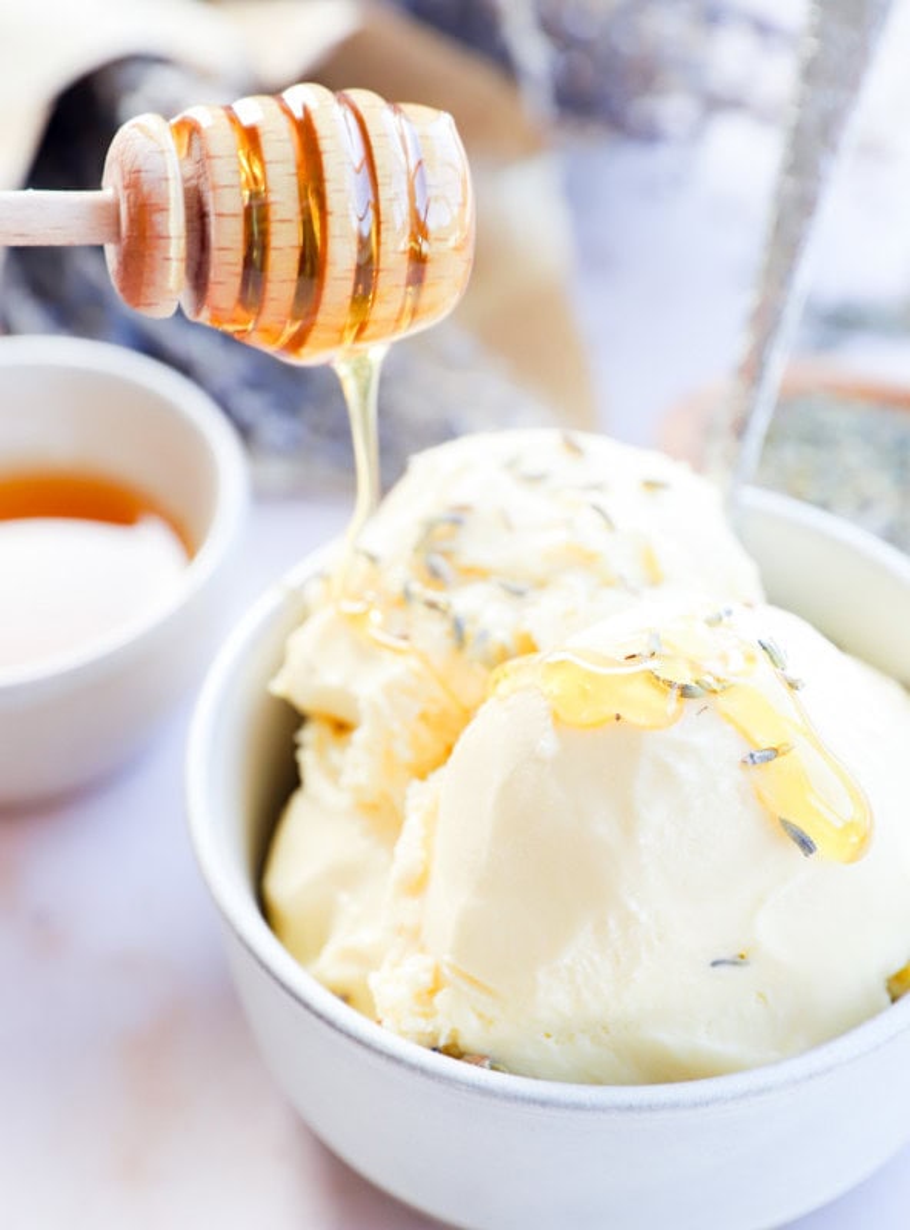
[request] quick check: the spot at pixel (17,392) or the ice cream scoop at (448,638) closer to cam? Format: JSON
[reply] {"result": "ice cream scoop at (448,638)"}
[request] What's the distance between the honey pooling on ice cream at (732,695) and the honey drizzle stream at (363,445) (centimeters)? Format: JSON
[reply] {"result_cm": 6.6}
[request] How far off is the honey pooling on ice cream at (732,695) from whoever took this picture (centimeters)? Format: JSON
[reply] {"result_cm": 25.8}
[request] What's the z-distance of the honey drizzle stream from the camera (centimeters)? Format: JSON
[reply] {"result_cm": 29.6}
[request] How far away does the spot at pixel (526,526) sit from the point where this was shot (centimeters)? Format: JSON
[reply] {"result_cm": 29.5}
